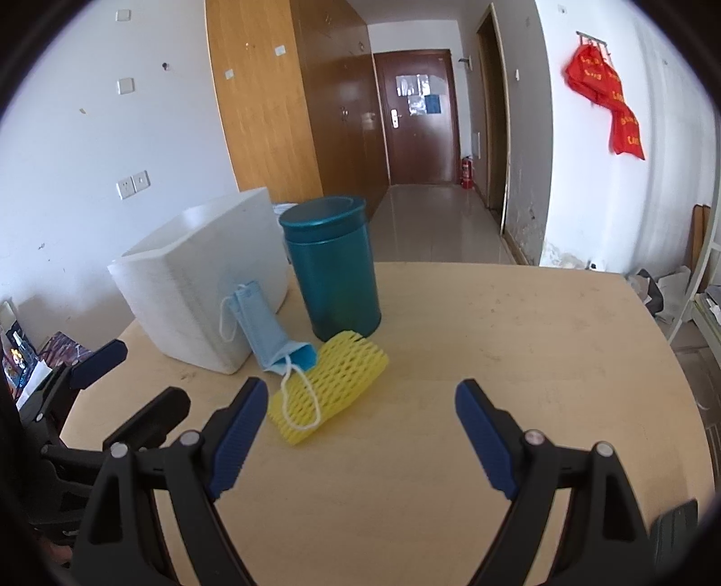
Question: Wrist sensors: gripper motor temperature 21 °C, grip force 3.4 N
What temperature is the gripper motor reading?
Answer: 21 °C

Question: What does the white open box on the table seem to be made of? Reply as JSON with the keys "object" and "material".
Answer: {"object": "white box", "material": "polystyrene foam"}

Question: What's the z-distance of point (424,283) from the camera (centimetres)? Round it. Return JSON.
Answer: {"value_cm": 37}

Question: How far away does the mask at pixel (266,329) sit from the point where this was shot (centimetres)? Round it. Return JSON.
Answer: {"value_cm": 28}

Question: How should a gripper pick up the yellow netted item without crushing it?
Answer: Gently, with a light squeeze

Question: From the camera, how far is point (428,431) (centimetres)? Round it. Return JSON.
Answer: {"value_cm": 21}

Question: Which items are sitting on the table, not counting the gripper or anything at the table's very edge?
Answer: White box, teal canister, blue face mask, yellow foam net

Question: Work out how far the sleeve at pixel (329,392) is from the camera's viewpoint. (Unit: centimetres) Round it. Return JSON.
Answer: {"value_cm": 22}

